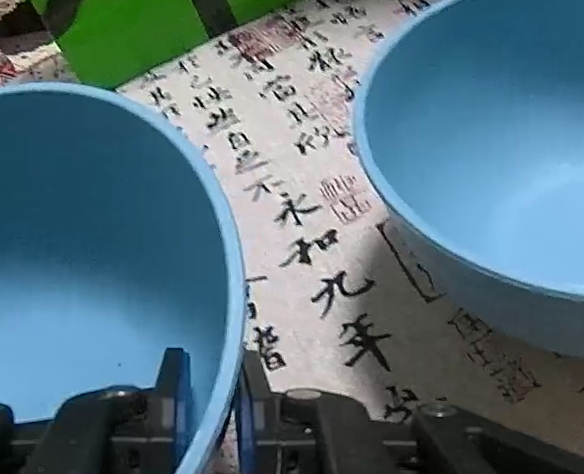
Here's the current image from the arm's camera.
Please report the distance between the lens and the surface at (x=457, y=178).
Answer:
Depth: 9.1 inches.
Where along the depth axis is the surface at (x=44, y=196), counting from the camera?
Answer:
Somewhere near 7.0 inches.
Ranking the surface at (x=566, y=270) and the surface at (x=80, y=463) by distance from the camera, which comes out farther?
Answer:
The surface at (x=566, y=270) lies farther out.
Distance from camera: which is greater, the surface at (x=444, y=434) or the surface at (x=89, y=40)?
Answer:
The surface at (x=89, y=40) is the farther one.
So how far away from us is the surface at (x=43, y=467) in this picture?
Answer:
Close to 2.8 inches.
Roughly how far is the surface at (x=444, y=434) from the surface at (x=457, y=178) in the actual scene?
Answer:
My estimate is 6.3 inches.
